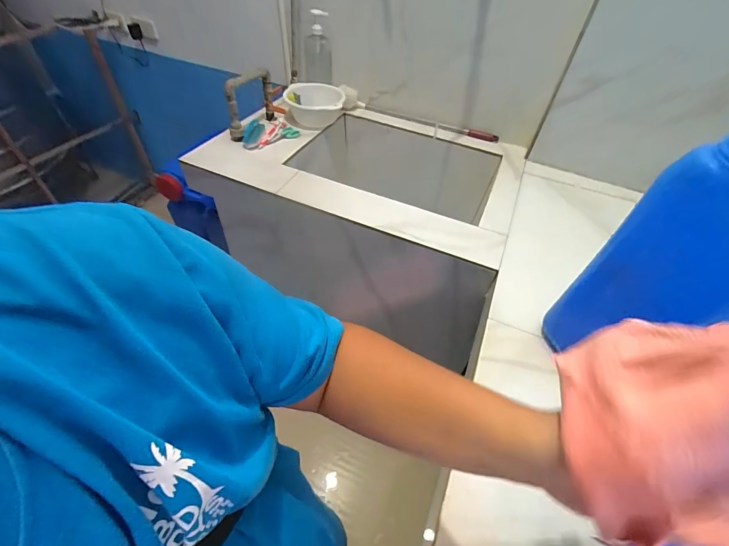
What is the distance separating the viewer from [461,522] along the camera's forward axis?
0.455 metres

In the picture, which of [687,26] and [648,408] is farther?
[687,26]

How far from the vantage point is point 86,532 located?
15.5 cm

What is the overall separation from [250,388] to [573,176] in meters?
1.101

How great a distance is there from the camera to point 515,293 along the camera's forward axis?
2.449ft

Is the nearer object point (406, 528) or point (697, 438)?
point (697, 438)

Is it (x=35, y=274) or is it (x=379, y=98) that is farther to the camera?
(x=379, y=98)

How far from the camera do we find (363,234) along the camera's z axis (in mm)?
869

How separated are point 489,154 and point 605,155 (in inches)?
12.78

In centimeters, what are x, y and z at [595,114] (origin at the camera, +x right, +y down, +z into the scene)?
(63.9, -44.0, 94.6)

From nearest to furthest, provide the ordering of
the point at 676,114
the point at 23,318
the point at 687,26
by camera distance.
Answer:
1. the point at 23,318
2. the point at 687,26
3. the point at 676,114

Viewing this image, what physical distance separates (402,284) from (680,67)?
32.60 inches

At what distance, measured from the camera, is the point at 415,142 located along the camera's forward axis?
115.9 centimetres

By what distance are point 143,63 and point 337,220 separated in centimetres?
160.8

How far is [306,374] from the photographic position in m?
0.302

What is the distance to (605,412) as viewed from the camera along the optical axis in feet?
0.652

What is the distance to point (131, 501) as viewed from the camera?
6.68 inches

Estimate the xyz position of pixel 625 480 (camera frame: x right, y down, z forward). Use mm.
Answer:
(145, 116, 191)

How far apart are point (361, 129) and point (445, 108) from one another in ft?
0.962

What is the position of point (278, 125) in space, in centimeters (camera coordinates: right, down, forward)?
(-29.0, -49.6, 115.1)

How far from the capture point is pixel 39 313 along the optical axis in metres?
0.162

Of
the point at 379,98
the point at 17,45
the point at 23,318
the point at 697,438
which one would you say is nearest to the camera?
the point at 23,318

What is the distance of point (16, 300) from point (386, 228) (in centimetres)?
72.7
